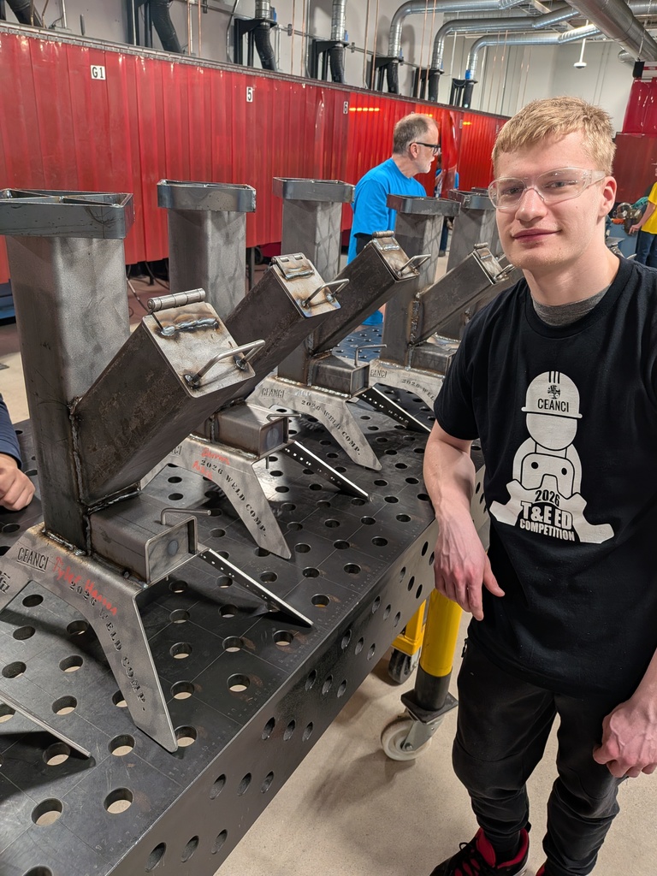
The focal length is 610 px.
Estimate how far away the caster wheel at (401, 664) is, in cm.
200.5
